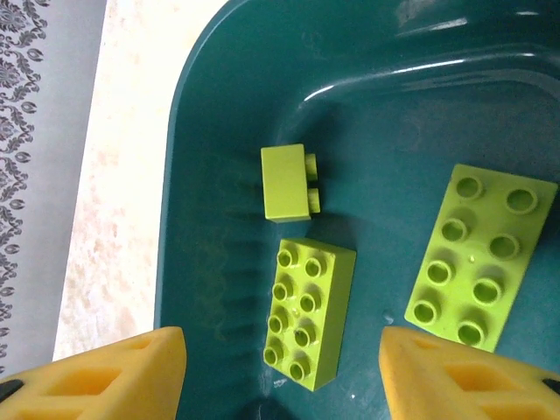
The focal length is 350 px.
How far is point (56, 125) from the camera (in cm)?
42.5
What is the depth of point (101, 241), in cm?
35.6
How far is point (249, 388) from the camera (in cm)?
19.2
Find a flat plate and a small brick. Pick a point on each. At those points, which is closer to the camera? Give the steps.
Flat plate: pixel (483, 255), depth ≈ 11.9 cm
Small brick: pixel (287, 181), depth ≈ 15.2 cm
Compare the depths: 11.9 < 15.2
Closer to the camera: flat plate
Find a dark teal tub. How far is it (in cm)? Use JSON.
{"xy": [219, 105], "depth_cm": 15.7}
